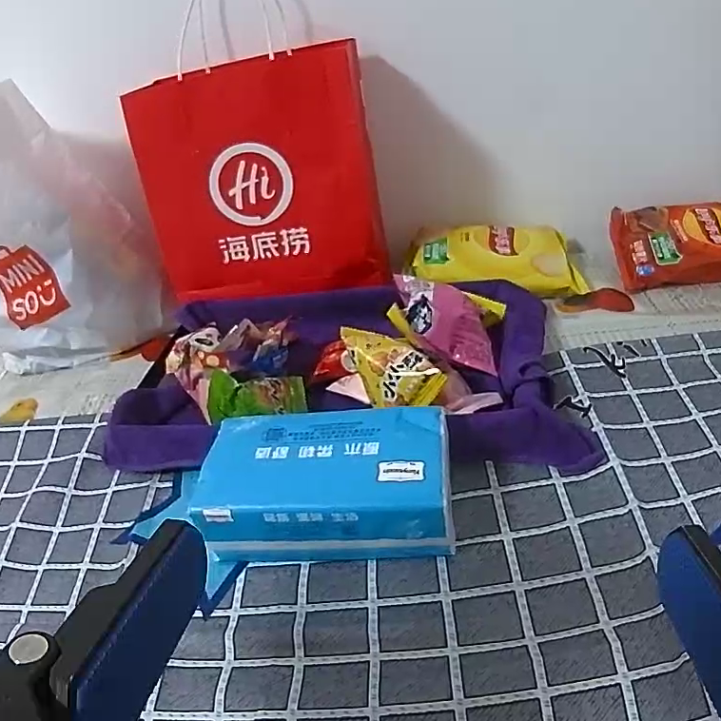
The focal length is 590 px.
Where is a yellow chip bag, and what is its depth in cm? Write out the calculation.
Position in the image: (496, 256)
Edge pixels: (418, 241), (579, 268)
Size in the image = sqrt((579 - 418)^2 + (268 - 241)^2) = 163 px
Actual size: about 17.3 cm
Depth = focal length * actual size / size in the image = 590 * 17.3 / 163 = 62.6 cm
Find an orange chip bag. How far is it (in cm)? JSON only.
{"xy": [691, 243], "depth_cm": 60.1}
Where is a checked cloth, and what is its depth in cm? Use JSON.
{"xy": [470, 717], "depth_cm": 25.4}
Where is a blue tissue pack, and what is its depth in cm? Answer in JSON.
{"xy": [325, 485], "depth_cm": 33.0}
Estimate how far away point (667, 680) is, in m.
0.253
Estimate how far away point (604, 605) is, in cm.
30.7
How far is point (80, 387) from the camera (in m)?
0.541
